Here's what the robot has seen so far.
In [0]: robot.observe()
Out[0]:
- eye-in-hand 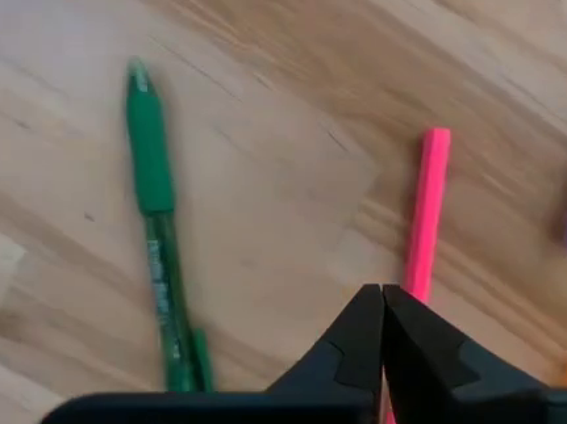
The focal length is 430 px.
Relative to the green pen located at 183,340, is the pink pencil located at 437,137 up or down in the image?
up
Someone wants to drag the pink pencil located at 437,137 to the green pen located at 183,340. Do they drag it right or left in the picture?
left
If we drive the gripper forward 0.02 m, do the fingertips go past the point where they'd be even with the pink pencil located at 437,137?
no
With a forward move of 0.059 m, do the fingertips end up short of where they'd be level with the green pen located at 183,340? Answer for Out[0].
no
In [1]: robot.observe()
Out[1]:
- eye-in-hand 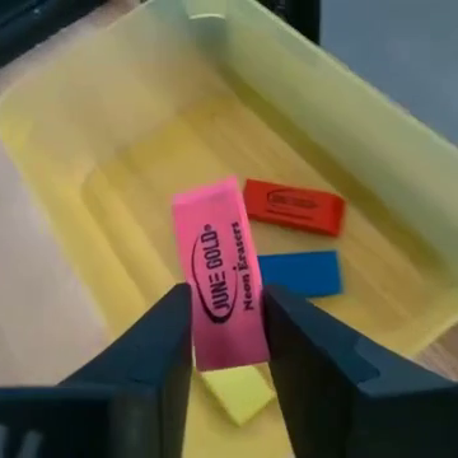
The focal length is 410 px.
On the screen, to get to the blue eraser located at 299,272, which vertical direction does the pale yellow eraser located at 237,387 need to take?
up
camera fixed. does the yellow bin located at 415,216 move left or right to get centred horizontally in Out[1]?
left
